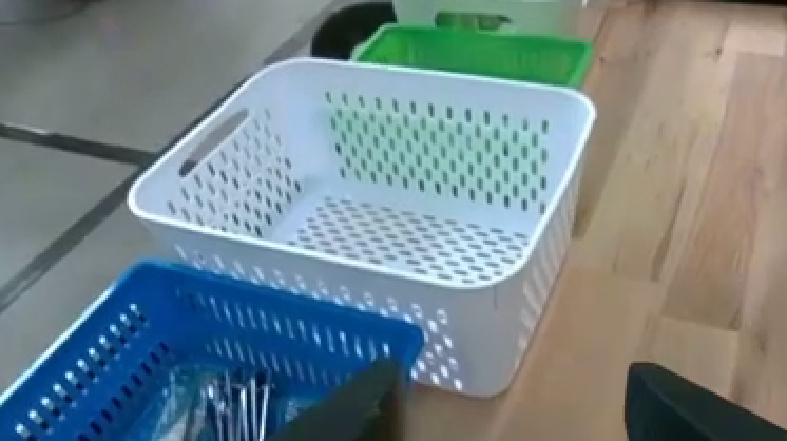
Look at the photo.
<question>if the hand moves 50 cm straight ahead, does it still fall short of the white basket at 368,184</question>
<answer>No</answer>
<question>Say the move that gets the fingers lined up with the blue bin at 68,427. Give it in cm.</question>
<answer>18.1 cm to the left, 10.4 cm down</answer>
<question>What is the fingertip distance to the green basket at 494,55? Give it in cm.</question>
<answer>39.6 cm</answer>
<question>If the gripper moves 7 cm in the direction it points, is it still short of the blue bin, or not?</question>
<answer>Yes</answer>
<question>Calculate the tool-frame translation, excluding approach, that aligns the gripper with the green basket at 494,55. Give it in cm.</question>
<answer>1.2 cm to the right, 4.3 cm up</answer>
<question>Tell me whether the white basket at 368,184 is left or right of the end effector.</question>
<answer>Left</answer>
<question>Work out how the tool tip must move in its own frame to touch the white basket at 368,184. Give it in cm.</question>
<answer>6.9 cm to the left, 3.3 cm down, 33.0 cm forward</answer>
